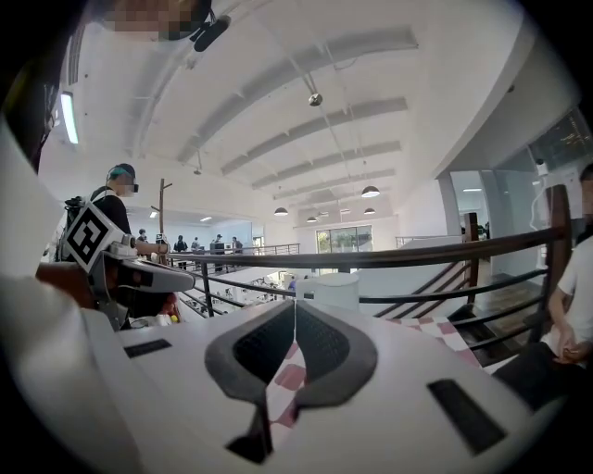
In three-dimensional space, how far apart are the spot at pixel column 317, row 176 and the spot at pixel column 386, row 182?

About 2.88 m.

What is the true 3D distance from the spot at pixel column 376, row 142 to the spot at pixel column 274, row 104?

About 2.94 m.

What's the depth to the spot at pixel column 338, row 176?

About 5.09 m.

Which object has the greater depth, the spot at pixel column 281, row 147 or the spot at pixel column 317, row 176?

The spot at pixel column 317, row 176.

